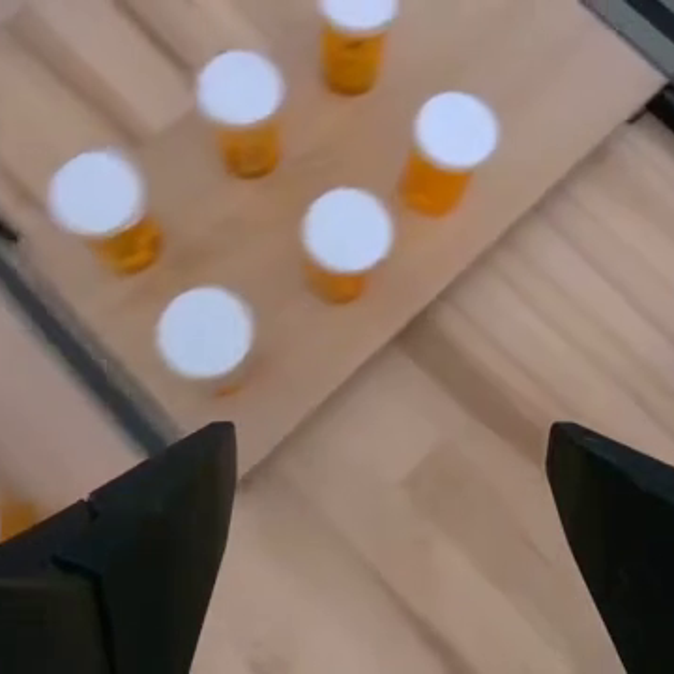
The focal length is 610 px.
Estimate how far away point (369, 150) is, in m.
0.398
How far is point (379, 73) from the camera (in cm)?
41.2
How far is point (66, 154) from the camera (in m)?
0.432
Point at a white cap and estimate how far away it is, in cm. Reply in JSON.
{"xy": [455, 130], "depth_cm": 32.9}
